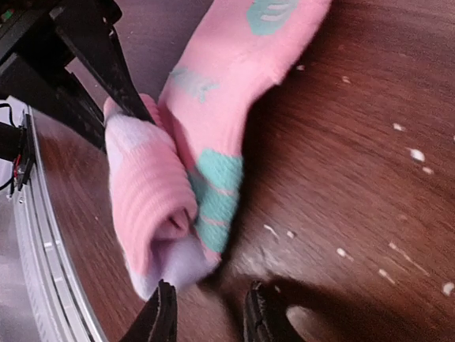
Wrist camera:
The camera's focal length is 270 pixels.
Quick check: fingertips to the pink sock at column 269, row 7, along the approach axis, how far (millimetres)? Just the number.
61
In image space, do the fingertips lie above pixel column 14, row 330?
yes
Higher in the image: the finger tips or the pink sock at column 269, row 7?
the pink sock at column 269, row 7
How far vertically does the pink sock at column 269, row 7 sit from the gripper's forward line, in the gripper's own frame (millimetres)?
103 up
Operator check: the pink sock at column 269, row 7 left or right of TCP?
right
